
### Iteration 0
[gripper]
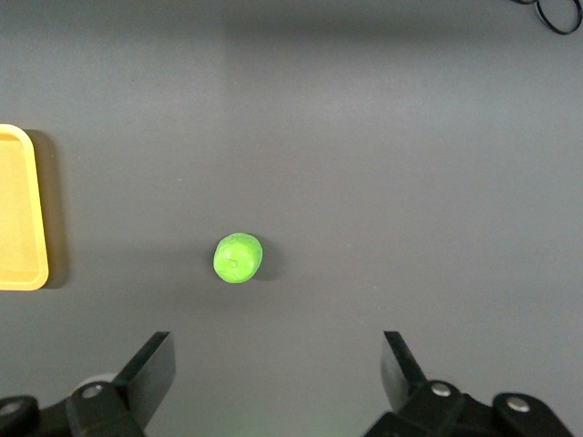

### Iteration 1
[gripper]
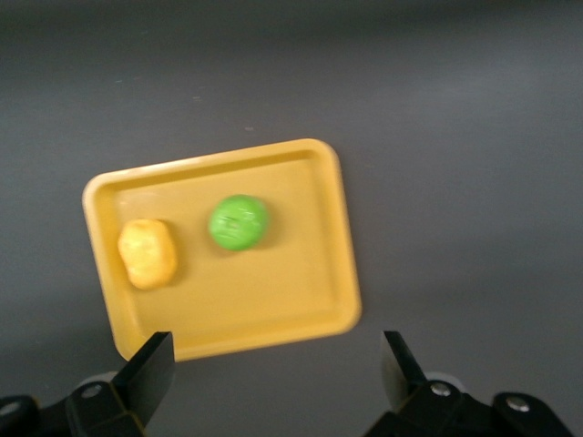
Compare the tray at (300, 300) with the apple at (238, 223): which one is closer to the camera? the apple
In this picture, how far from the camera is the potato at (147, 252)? 43.2cm
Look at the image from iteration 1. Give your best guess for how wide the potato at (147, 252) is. 6.7cm
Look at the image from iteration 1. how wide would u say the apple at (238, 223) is 7.2cm
